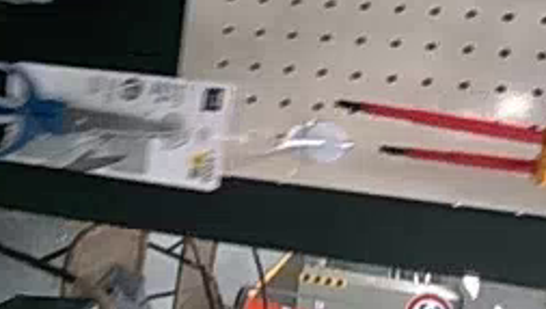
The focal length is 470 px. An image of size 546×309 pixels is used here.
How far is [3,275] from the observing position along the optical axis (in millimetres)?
1662

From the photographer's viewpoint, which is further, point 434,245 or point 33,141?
point 434,245

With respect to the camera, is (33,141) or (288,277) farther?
(288,277)

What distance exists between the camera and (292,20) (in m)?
0.40

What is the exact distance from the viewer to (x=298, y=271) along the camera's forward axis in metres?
6.77

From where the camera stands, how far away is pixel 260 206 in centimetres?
44.4

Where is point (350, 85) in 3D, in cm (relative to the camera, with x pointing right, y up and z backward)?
(6.6, 5.8, -38.8)

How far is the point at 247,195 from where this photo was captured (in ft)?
1.47

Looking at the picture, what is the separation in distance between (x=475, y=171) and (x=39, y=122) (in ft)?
1.09

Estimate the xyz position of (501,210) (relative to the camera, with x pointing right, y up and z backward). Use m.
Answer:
(0.195, -0.048, -0.383)

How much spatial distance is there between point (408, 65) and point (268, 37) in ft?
0.40

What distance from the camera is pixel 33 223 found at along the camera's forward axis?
173.8cm

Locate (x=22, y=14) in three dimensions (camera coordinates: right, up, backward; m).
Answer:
(-0.267, 0.151, -0.523)

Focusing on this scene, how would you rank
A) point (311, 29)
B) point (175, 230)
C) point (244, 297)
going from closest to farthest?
1. point (311, 29)
2. point (175, 230)
3. point (244, 297)

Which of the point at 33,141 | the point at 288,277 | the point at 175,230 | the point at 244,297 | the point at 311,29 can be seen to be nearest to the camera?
the point at 33,141

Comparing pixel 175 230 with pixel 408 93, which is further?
pixel 175 230

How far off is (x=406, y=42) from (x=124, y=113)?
8.97 inches

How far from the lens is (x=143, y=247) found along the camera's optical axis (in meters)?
1.68

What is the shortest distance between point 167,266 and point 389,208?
277.3 centimetres

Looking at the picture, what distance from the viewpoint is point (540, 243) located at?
37.6 cm

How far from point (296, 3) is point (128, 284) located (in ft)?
4.23

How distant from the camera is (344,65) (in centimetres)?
39.0

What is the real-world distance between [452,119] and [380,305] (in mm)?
5524
